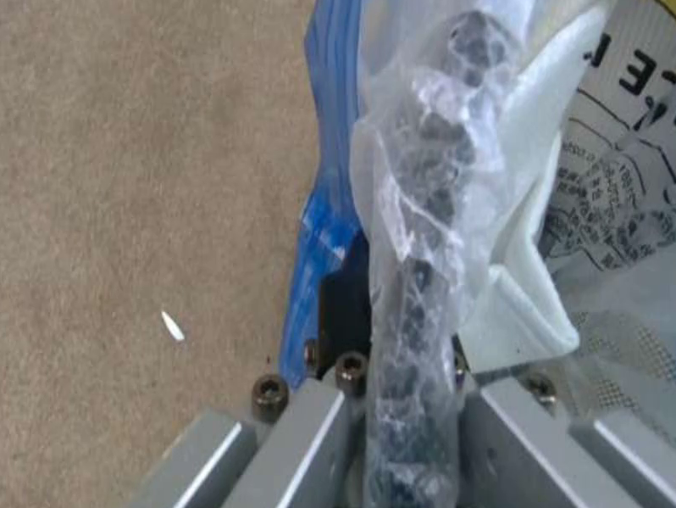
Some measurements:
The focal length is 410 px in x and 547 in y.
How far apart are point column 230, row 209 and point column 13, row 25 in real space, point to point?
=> 0.253 m
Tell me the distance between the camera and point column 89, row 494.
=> 0.385 m
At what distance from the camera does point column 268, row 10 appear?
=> 0.455 m
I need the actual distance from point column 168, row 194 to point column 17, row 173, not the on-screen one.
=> 0.142 m
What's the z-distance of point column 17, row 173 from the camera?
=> 0.400 m
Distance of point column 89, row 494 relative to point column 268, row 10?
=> 0.412 m
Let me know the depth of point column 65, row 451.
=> 0.384 m
